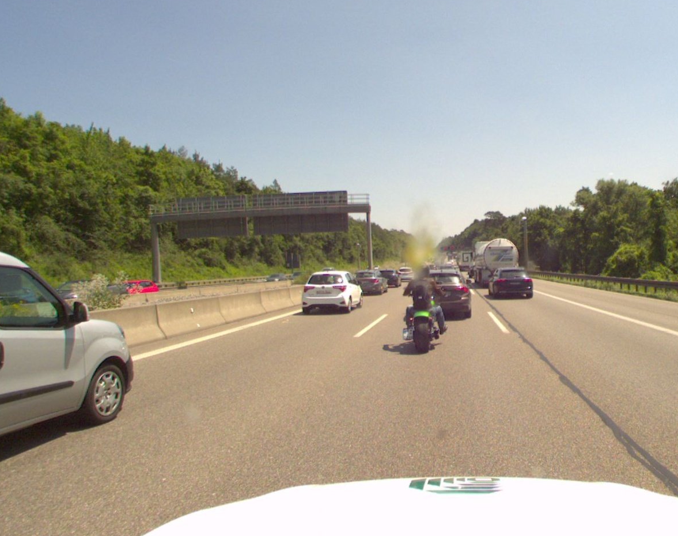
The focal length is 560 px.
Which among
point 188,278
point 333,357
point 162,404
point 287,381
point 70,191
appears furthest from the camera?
point 188,278

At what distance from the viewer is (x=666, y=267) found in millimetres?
49605

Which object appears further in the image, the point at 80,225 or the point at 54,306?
the point at 80,225

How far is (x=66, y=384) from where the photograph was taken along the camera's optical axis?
5.78 m

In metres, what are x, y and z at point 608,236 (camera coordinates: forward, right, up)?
(63.08, 32.93, 3.78)

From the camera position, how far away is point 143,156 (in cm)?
7712

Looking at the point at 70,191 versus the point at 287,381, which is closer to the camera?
the point at 287,381

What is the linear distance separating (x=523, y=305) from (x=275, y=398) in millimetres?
15587

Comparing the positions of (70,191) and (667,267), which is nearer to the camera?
(667,267)

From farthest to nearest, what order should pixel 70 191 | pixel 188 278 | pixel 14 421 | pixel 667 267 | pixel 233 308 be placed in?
1. pixel 188 278
2. pixel 70 191
3. pixel 667 267
4. pixel 233 308
5. pixel 14 421

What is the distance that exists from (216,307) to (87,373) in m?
11.1

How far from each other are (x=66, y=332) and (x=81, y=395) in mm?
637

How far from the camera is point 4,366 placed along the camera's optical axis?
16.7 ft

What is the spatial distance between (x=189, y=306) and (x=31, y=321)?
32.5 feet

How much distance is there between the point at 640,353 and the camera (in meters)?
8.85

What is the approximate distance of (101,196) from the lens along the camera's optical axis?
60.4 meters

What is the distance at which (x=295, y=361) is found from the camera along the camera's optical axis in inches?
390

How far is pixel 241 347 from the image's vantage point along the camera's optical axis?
39.5 ft

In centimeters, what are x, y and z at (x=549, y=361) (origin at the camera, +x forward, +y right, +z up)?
(849, 341, -149)

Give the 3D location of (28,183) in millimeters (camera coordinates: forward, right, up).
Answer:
(53841, -25544, 7088)

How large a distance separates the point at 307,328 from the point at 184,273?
2374 inches

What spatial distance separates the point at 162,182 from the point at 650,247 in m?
63.7

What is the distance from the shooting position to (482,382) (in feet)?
23.6
